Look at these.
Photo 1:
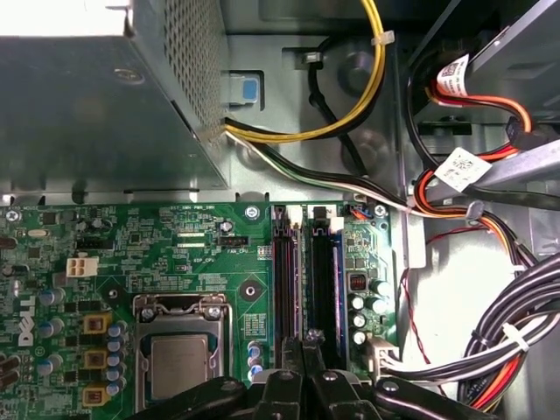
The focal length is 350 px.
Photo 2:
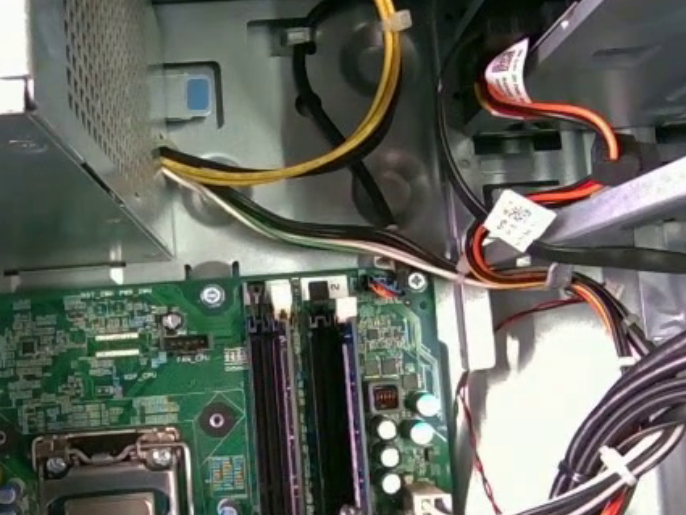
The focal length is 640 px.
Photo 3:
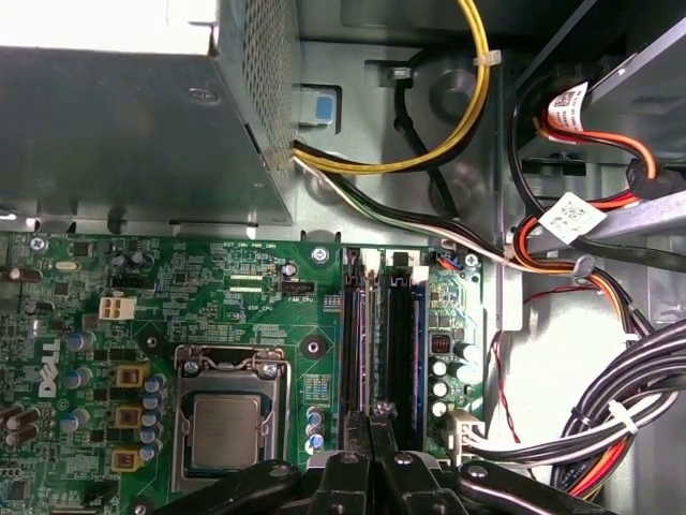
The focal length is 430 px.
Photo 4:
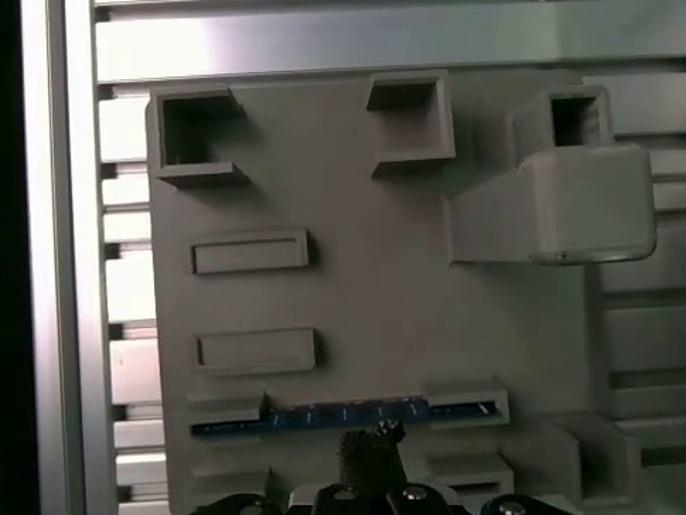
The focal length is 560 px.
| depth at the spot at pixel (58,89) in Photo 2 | 98 mm |
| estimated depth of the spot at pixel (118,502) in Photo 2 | 203 mm |
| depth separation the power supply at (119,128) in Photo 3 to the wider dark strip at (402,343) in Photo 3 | 95 mm |
